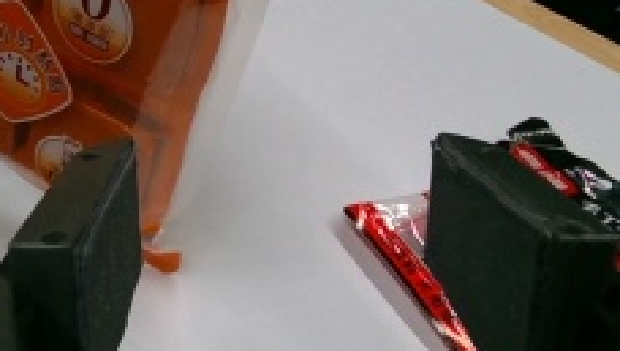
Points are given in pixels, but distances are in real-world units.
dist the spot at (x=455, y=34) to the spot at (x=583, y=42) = 0.114 m.
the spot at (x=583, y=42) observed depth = 0.528 m.
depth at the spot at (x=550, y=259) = 0.074 m.
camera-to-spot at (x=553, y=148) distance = 0.377 m.
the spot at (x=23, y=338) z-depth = 0.065 m.
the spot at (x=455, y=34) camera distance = 0.503 m.
